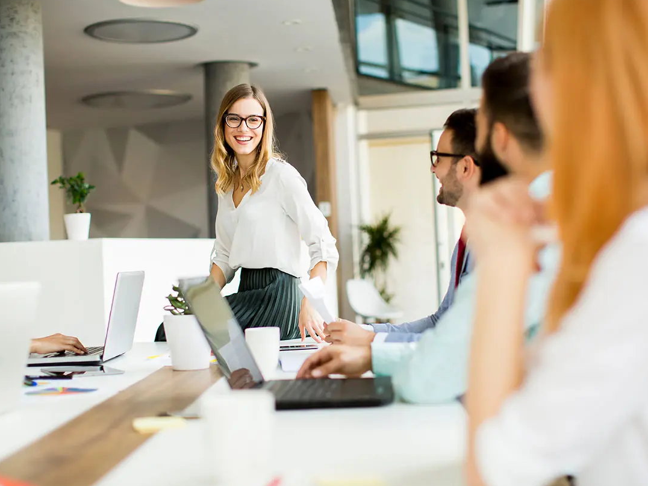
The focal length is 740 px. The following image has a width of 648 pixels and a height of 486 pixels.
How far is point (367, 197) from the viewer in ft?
32.7

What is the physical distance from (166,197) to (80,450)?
413 inches

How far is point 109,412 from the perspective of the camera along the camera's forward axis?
138 cm

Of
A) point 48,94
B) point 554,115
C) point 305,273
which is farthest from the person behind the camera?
point 48,94

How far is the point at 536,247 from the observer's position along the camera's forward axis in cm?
107

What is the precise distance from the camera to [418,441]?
110 centimetres

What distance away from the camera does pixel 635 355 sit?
2.59 ft

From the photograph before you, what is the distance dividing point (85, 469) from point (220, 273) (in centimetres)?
206

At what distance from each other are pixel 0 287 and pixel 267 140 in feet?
6.39

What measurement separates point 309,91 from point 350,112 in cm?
95

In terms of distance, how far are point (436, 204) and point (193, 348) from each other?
26.0ft

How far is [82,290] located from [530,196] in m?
3.82

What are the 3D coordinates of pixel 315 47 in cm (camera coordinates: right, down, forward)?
(-8, -187, 709)

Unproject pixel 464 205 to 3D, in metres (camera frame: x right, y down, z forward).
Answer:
(0.42, -0.11, 2.21)

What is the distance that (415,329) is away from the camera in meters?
2.33

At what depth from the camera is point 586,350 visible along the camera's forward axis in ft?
2.62

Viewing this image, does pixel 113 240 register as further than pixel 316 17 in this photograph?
No

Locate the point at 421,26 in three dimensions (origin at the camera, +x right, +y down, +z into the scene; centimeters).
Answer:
(125, -277, 946)

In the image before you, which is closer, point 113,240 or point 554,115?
point 554,115

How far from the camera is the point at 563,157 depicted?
0.89 m

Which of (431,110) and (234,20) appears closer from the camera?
(234,20)

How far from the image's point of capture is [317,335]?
2.42 meters

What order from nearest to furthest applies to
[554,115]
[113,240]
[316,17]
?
[554,115]
[113,240]
[316,17]
